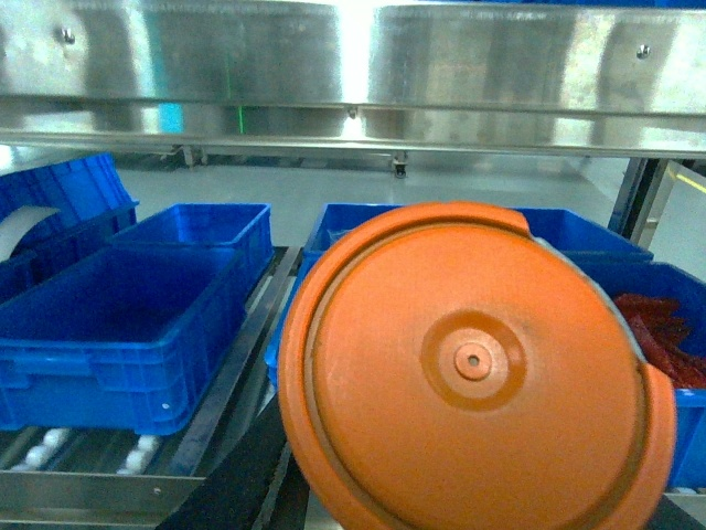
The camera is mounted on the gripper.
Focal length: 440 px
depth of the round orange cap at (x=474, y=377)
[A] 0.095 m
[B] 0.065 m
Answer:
[B]
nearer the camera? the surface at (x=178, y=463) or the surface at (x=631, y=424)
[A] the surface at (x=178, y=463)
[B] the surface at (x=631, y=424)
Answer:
[B]
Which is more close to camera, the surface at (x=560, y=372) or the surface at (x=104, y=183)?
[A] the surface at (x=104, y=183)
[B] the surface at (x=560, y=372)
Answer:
[B]
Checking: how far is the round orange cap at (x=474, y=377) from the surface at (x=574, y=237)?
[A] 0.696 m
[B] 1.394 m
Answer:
[B]
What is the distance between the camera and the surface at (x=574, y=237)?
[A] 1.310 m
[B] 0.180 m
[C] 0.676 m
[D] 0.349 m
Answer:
[A]
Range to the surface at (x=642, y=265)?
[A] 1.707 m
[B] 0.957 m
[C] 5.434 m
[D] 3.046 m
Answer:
[B]
